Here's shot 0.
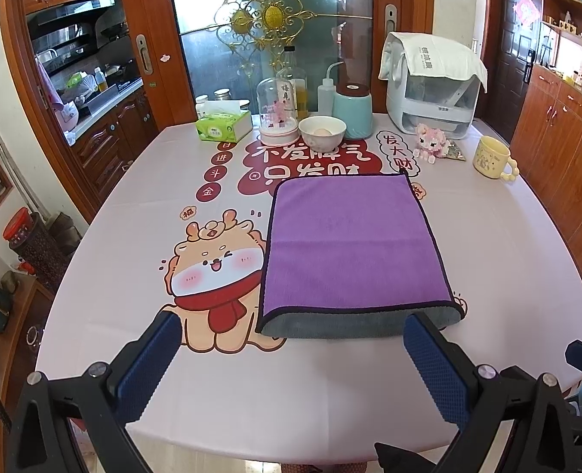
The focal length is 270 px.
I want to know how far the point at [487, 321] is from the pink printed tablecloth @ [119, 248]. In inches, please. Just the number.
26.7
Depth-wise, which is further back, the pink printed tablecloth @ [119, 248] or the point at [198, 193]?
point at [198, 193]
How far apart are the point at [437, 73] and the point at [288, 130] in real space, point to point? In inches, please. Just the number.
16.5
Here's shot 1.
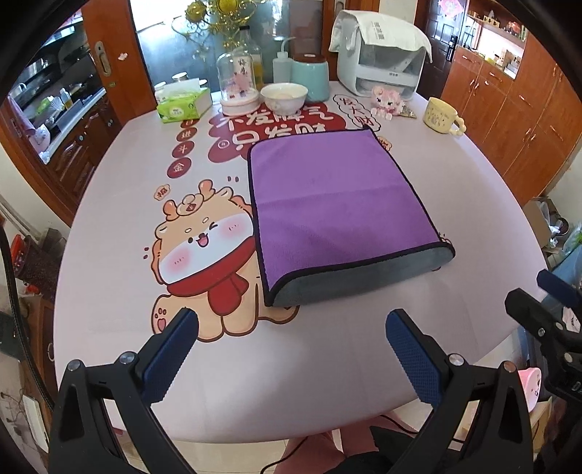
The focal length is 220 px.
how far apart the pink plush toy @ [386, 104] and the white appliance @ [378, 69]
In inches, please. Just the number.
5.5
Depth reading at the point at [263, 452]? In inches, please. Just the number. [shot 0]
9.3
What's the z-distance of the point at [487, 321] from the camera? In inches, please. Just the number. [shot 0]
12.3
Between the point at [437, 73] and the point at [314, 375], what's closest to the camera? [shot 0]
point at [314, 375]
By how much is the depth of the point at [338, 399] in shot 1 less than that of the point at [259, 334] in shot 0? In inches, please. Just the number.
4.9
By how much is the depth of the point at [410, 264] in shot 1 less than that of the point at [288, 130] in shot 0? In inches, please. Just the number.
13.8
